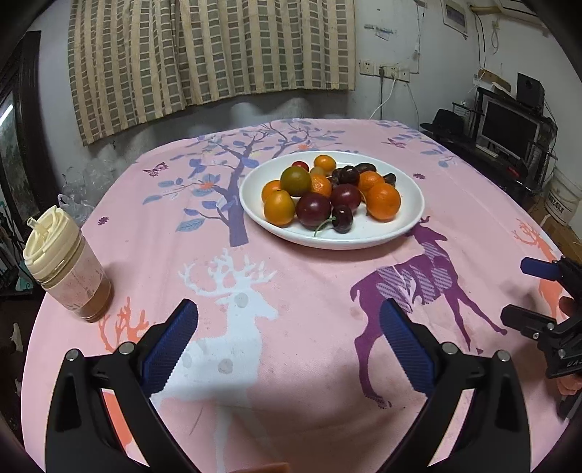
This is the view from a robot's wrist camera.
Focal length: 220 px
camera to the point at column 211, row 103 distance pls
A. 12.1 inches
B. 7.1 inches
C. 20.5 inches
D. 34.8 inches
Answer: D
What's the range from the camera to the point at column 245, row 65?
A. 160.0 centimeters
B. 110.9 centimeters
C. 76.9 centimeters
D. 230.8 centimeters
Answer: C
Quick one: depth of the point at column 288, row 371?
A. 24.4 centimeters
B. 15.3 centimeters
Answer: B
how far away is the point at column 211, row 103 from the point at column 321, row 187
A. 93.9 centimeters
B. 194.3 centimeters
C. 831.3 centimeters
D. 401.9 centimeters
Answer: A
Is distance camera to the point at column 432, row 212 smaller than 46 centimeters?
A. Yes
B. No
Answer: A
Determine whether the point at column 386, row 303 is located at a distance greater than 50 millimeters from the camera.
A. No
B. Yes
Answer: B
